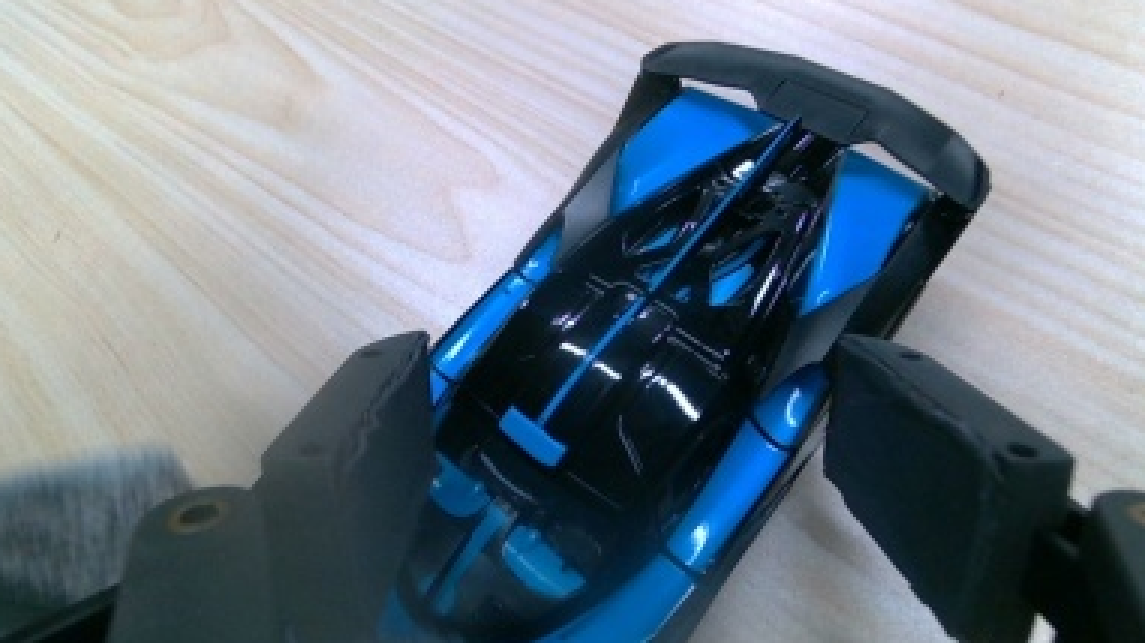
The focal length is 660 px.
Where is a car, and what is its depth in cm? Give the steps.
Pixel: (743, 241)
Edge pixels: (462, 638), (841, 75)
Apparent span = sqrt((841 - 462)^2 + (638 - 75)^2) = 679 px
True span: about 11.6 cm
Distance = focal length * true span / apparent span = 660 * 11.6 / 679 = 11.3 cm
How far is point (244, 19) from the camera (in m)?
0.217
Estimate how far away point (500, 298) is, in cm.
12.2
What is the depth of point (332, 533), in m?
0.063
